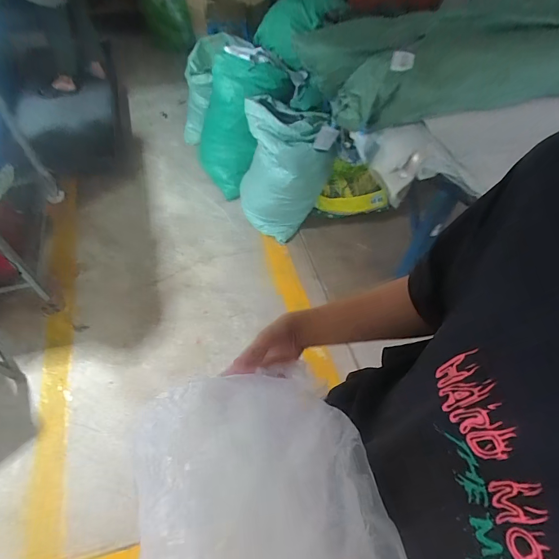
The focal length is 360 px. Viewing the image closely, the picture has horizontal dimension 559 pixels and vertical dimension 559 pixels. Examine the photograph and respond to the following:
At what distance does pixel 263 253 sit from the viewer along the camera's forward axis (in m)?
1.880

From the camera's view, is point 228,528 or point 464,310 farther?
point 464,310

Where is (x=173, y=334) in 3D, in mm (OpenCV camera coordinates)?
(-464, 238, 1564)

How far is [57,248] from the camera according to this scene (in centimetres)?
165.1

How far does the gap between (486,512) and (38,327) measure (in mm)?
1754

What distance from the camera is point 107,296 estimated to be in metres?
1.632

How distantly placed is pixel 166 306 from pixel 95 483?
0.705m

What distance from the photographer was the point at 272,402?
0.362 metres

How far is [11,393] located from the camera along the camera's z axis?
55.58 inches

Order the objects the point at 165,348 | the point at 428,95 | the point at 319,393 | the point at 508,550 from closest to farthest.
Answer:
the point at 508,550, the point at 319,393, the point at 428,95, the point at 165,348

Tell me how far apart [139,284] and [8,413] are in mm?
687

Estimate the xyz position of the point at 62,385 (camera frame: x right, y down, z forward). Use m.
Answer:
(-0.868, 0.423, 1.431)

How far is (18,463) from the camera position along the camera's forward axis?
4.222ft

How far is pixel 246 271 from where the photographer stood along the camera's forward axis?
1.788m

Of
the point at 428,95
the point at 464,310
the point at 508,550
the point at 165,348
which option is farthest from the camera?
the point at 165,348

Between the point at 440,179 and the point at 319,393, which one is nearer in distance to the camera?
the point at 319,393

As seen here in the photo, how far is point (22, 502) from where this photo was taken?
1223mm

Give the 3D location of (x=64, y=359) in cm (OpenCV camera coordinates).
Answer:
(-88.9, 33.2, 148.5)

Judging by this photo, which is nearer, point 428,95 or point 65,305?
point 428,95

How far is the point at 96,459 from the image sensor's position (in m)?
1.275

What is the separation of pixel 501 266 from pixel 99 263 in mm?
1724

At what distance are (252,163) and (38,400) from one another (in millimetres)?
1516

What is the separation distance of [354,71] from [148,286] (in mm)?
1280
